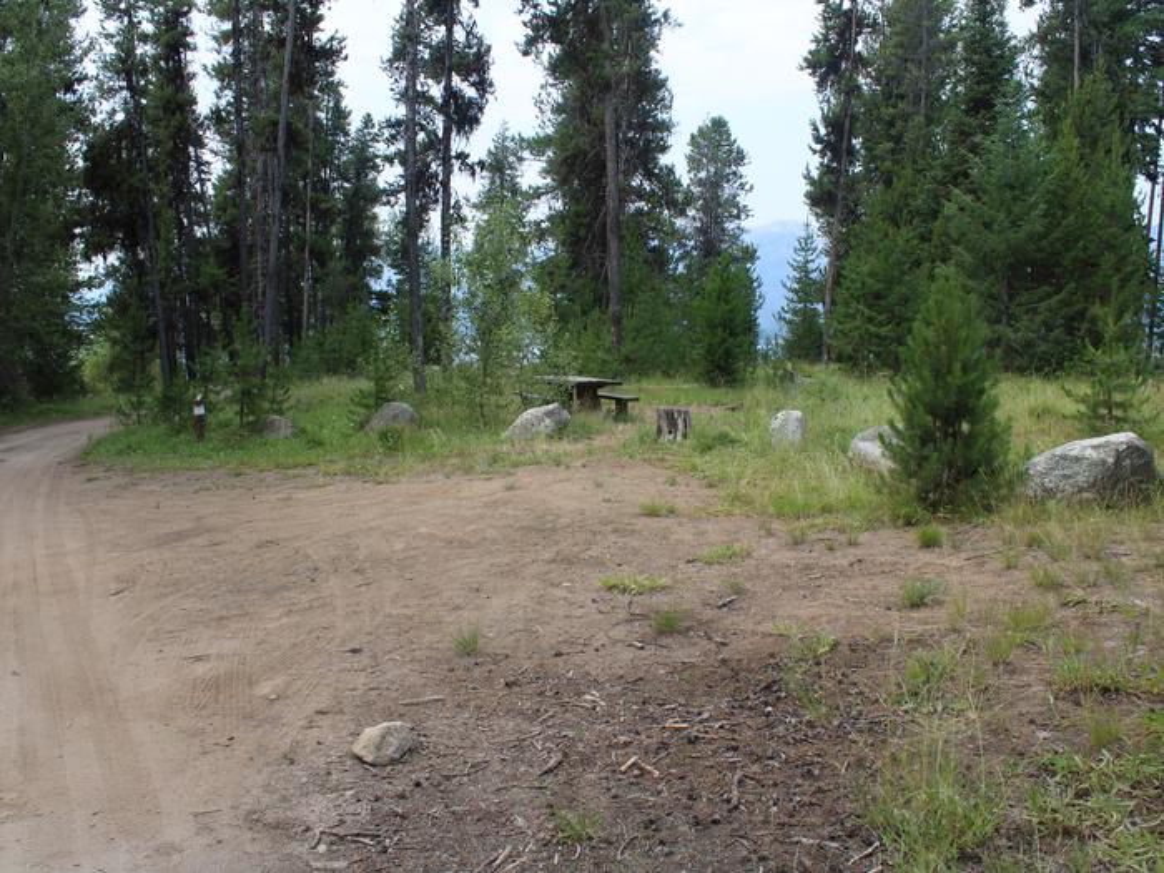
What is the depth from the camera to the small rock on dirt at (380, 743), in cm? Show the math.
Edge pixels: (351, 754), (416, 733)
Physical size across the line of sight ≈ 31.5 cm
Size in pixels = √((416 − 351)² + (754 − 733)²) = 68 px
Focal length ≈ 860 px
Depth = focal length × physical size ÷ size in pixels = 860 × 31.5 ÷ 68 = 398.4 cm
